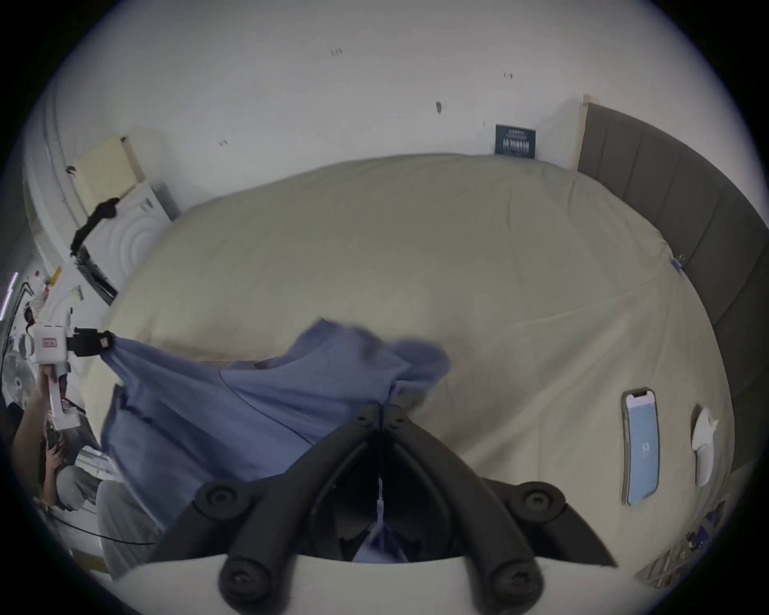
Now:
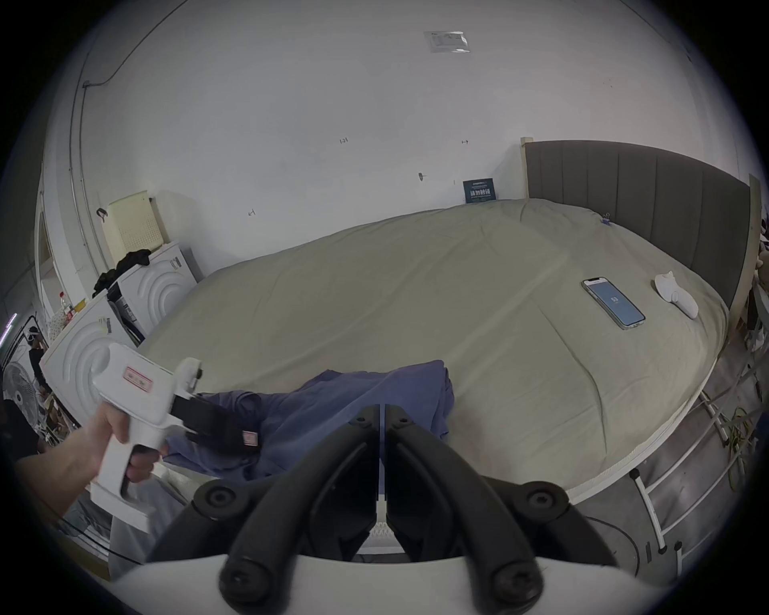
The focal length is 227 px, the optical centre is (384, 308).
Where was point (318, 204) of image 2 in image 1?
[301, 131]
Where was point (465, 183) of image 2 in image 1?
[498, 127]
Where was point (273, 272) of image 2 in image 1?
[225, 229]
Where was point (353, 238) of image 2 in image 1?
[329, 183]
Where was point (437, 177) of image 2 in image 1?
[462, 113]
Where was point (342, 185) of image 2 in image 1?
[331, 109]
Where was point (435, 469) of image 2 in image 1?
on the gripper
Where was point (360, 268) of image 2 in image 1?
[306, 251]
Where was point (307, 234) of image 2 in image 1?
[286, 167]
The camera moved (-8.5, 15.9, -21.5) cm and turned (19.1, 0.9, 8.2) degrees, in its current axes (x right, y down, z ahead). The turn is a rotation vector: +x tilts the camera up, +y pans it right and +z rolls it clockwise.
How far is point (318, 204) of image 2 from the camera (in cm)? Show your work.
Match in image 1: (301, 131)
Lens distortion: too large to triangulate
Depth by eye ≈ 112.1 cm
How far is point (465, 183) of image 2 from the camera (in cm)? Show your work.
Match in image 1: (498, 127)
Lens distortion: too large to triangulate
Depth by eye ≈ 105.4 cm
